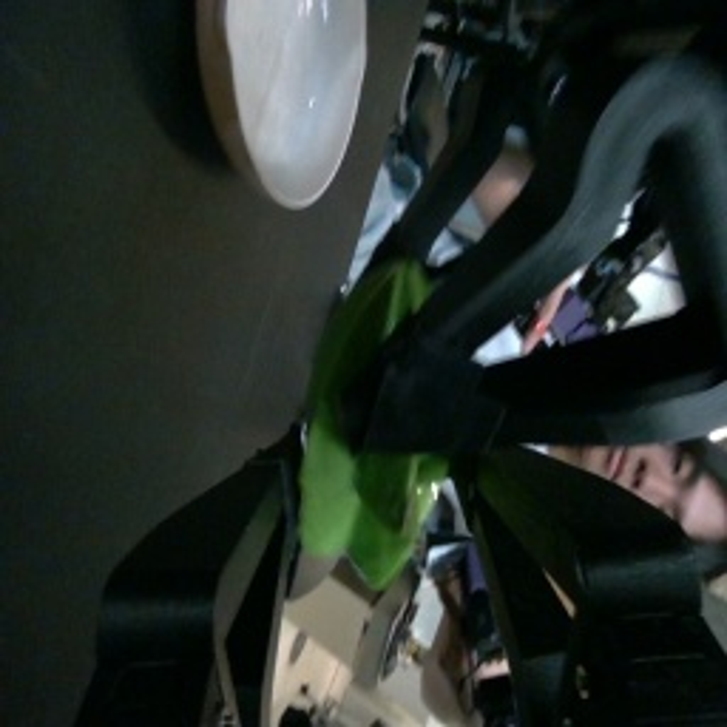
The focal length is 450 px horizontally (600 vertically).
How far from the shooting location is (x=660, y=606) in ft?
0.235

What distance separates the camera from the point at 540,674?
0.099 m

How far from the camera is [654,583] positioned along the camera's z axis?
0.071 m

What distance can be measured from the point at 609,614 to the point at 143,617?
74mm

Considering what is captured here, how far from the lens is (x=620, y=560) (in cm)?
7.2

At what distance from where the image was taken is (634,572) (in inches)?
2.81

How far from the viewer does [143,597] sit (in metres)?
0.070

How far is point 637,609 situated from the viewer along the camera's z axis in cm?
7.1

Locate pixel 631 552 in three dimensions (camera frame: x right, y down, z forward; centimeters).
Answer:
(4.4, 2.3, 7.2)

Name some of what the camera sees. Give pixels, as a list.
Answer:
- fruit (330,489)

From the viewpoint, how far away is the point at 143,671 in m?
0.069

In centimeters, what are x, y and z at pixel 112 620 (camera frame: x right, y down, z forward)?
(-4.0, 3.0, 6.9)
